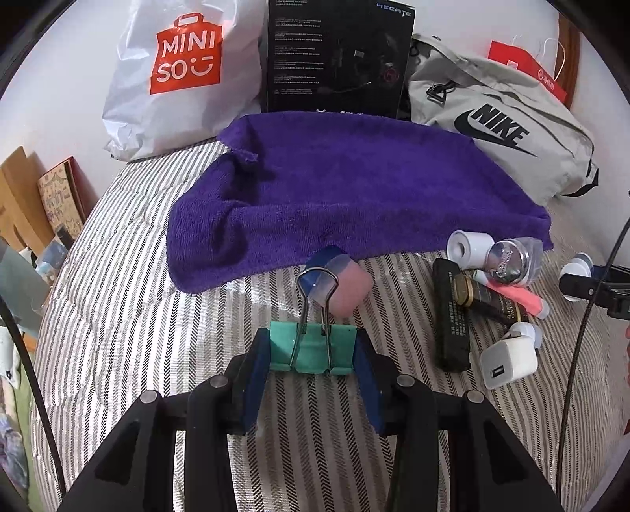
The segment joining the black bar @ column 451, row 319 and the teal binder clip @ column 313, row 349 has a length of 8.5 centimeters.
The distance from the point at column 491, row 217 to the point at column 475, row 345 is 10.3 centimeters.
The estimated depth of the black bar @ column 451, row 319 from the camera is 12.6 centimeters.
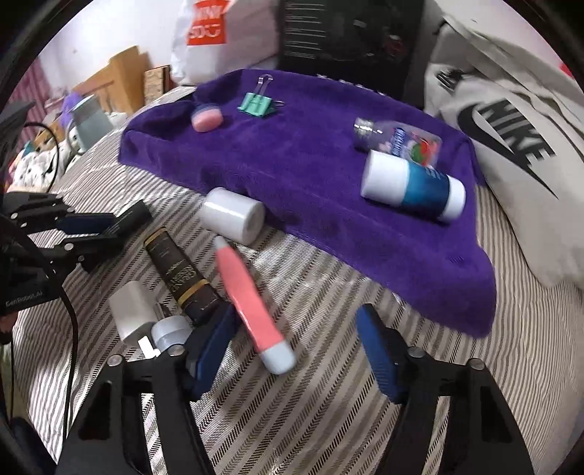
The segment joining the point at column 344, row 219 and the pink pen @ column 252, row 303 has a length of 6.4 centimeters.
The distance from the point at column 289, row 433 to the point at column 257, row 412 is 2.0 centimeters.
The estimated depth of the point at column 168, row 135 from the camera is 20.5 centimeters.
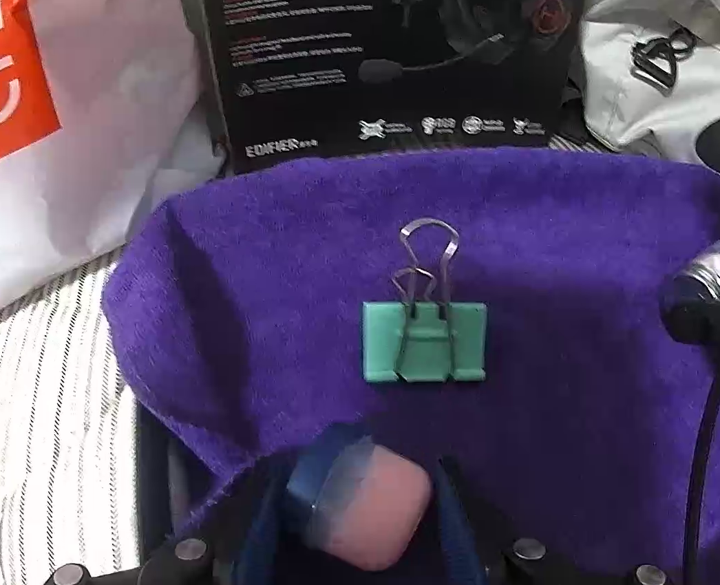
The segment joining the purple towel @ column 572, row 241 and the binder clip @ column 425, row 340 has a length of 10.7 centimeters.
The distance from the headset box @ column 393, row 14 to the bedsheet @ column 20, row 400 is 25.6 centimeters.
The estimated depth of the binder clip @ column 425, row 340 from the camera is 13.9 centimeters.
